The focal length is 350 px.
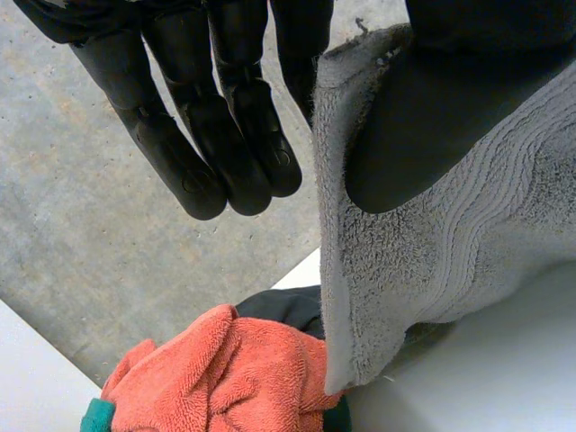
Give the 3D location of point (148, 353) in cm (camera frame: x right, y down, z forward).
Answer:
(-13.1, 12.5, 32.7)

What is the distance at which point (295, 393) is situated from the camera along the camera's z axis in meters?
0.255

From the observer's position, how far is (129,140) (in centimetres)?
56.6

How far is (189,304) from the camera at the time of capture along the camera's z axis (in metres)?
0.622

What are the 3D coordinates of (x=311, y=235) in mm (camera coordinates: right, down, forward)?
(44, 31, 674)

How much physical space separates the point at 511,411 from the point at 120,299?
0.559 metres

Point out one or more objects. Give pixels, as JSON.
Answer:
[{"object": "teal cloth", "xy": [94, 418]}]

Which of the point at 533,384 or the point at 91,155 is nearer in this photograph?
the point at 533,384

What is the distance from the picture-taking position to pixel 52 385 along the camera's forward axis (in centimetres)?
49.0

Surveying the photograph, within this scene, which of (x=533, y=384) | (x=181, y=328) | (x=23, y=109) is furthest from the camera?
(x=181, y=328)

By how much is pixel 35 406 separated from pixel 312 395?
391mm

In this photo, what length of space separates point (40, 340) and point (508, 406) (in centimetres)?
61.3

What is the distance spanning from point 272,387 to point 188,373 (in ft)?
0.204

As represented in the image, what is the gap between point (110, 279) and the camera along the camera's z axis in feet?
1.907

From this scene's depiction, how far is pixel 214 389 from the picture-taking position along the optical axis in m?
0.270

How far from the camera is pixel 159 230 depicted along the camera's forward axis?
594 mm

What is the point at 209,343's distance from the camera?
28.3cm

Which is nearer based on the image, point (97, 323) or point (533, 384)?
point (533, 384)
